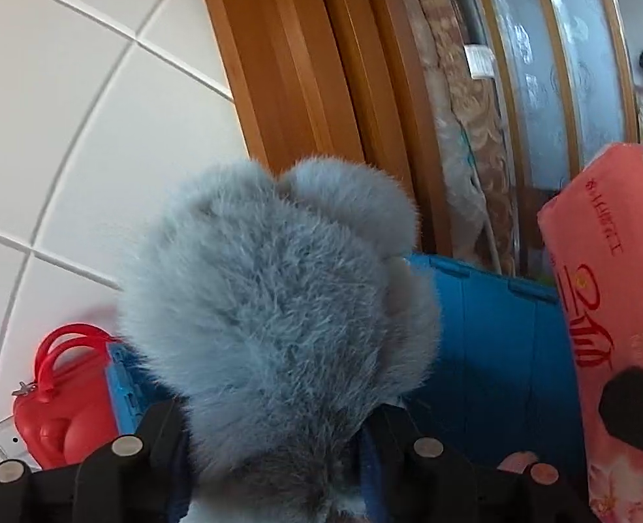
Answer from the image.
Can you tell if the spot at [174, 25] is more than 40 centimetres away from the camera?
A. No
B. Yes
Answer: B. Yes
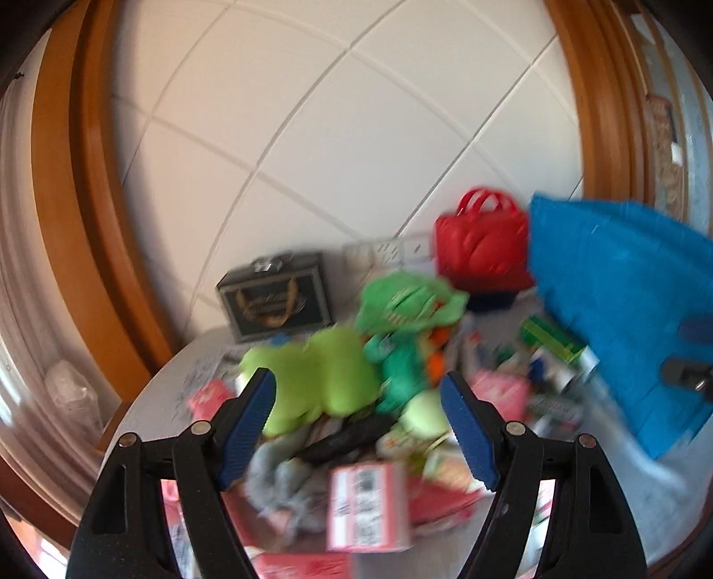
Can you tell if the green box near [552, 338] is more than 70 centimetres away from the camera?
A. Yes
B. No
Answer: B. No
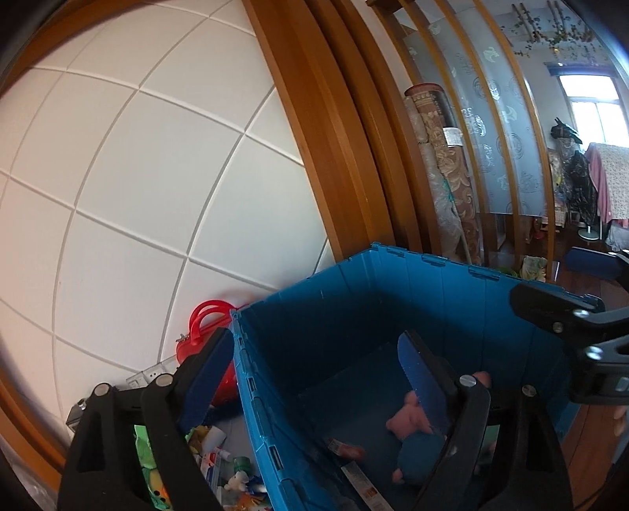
Can you tell if the red toy handbag near [199, 334] is more than 100 centimetres away from the camera?
A. Yes
B. No
Answer: B. No
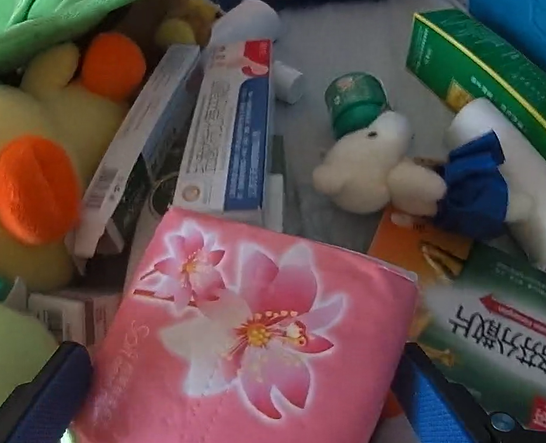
Can you tell if the small white bear near [394, 177] is more than 30 centimetres away from the camera?
A. Yes
B. No
Answer: B. No
